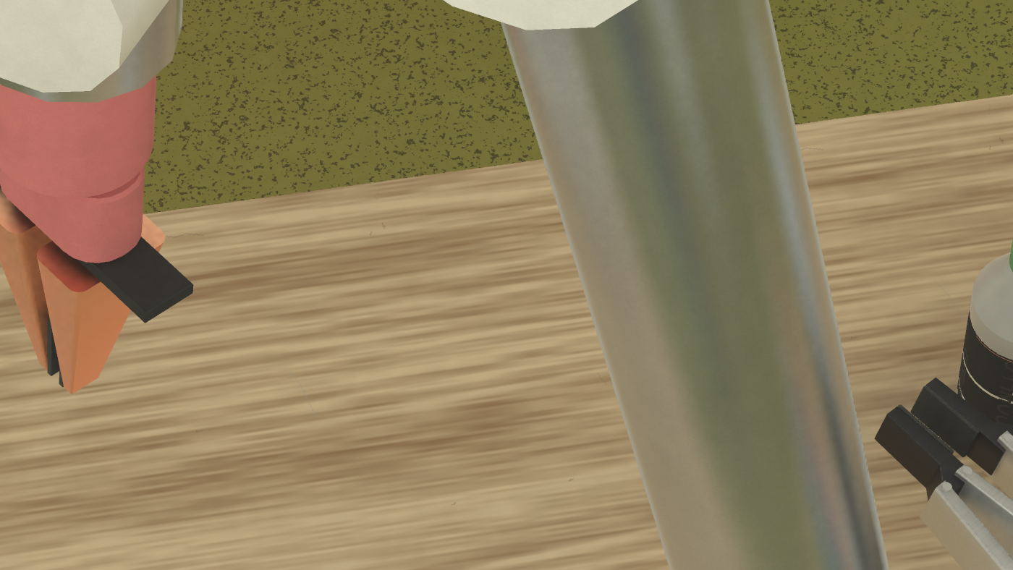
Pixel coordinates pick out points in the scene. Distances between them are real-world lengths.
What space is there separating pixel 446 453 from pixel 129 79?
1.690 ft

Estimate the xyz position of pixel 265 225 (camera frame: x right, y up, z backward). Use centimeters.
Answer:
(-13.3, 3.3, -151.0)

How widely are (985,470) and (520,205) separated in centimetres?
36.9

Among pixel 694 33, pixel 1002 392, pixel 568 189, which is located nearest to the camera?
pixel 694 33

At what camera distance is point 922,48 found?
2487mm

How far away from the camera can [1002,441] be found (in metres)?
1.224

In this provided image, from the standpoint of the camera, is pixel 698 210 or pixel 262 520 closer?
pixel 698 210

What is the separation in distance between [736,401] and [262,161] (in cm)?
161.3

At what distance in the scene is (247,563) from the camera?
1374mm

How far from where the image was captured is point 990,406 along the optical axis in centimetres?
137.2

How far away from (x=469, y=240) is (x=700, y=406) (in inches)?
25.61

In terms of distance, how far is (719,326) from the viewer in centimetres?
82.9

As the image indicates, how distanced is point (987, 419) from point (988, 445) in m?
0.013

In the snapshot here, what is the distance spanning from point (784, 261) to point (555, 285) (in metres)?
0.654

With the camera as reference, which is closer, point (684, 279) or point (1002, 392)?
point (684, 279)

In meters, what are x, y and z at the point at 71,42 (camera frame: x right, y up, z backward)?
(-0.139, 0.078, -0.875)

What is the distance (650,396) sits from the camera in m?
0.862

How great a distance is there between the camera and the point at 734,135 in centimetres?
78.0

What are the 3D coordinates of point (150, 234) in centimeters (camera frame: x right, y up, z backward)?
(-13.5, 1.9, -103.0)

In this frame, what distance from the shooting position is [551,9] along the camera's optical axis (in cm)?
71.5

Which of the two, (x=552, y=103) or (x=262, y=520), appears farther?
(x=262, y=520)

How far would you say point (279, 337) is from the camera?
4.796 ft

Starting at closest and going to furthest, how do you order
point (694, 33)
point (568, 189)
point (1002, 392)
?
point (694, 33), point (568, 189), point (1002, 392)
